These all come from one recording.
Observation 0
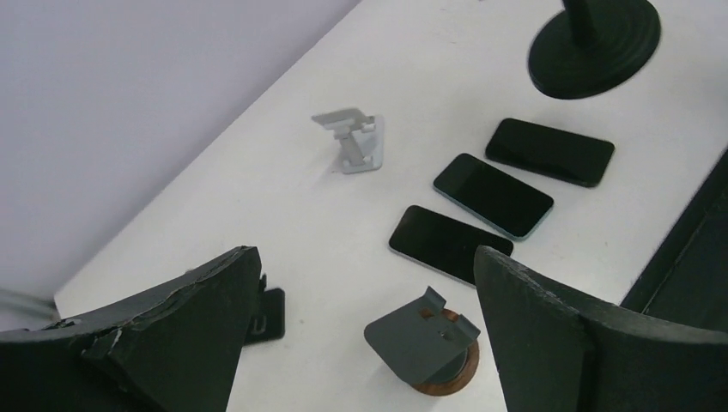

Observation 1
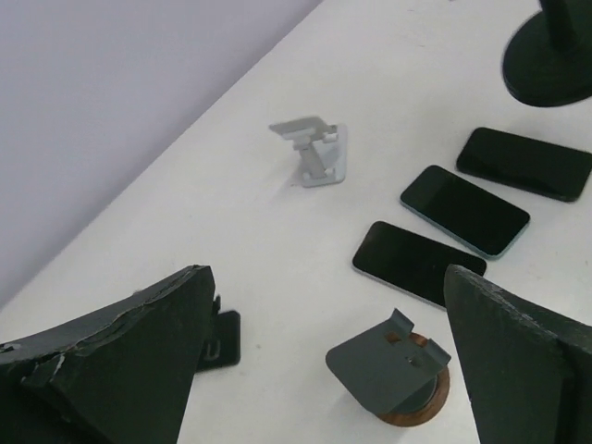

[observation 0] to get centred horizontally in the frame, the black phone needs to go left.
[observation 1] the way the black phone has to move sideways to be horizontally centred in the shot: left.
